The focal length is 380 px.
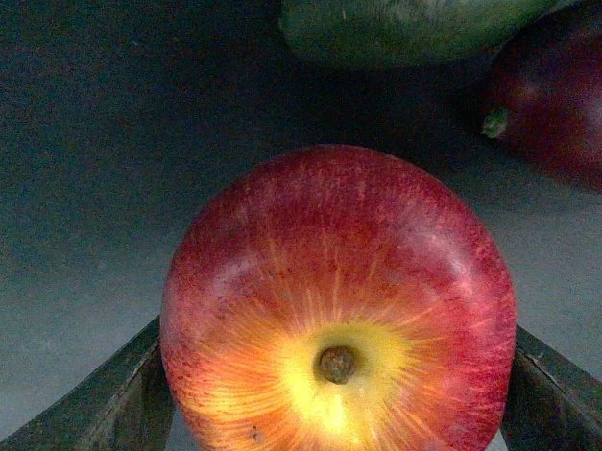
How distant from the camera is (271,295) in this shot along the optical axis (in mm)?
64

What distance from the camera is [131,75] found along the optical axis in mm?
158

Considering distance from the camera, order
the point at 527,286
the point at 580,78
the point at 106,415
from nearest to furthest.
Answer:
the point at 106,415 → the point at 580,78 → the point at 527,286

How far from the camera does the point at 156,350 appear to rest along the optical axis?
0.244ft

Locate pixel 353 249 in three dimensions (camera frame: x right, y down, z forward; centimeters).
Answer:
(0.9, 0.4, 6.4)

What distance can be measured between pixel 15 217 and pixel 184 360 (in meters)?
0.140

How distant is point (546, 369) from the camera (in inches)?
2.79

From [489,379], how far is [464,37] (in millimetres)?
95

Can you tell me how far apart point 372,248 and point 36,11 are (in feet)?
0.595

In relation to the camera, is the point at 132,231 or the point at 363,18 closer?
the point at 363,18

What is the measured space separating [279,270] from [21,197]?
153 millimetres

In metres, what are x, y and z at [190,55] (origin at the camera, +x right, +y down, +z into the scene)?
(-0.046, -0.070, 0.158)

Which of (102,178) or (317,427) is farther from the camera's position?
(102,178)

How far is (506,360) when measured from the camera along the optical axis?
7.1 cm

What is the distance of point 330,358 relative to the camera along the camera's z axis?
2.69 inches

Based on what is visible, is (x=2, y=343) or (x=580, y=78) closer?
(x=580, y=78)

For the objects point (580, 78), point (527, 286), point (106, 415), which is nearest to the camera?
point (106, 415)

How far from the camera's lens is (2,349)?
0.164 m

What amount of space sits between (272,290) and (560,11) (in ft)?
0.387

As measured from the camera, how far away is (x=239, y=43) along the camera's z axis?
15.6 cm

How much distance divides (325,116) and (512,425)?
0.119 m

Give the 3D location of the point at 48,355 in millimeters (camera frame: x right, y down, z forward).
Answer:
(-110, 57, 164)

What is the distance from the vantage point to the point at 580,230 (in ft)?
0.501
